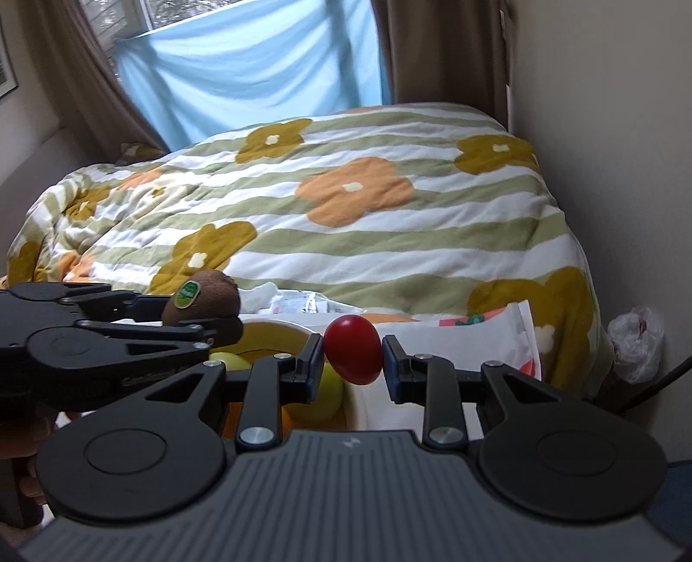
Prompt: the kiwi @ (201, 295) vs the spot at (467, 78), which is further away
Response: The spot at (467, 78).

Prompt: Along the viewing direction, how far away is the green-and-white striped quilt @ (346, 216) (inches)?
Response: Roughly 28 in.

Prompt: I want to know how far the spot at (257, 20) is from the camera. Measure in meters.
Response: Roughly 1.08 m.

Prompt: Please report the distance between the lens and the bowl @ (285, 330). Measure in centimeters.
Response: Roughly 28 cm.

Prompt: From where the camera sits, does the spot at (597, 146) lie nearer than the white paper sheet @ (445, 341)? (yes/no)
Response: No.

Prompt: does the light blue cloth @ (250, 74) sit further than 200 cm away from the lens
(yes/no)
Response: No.

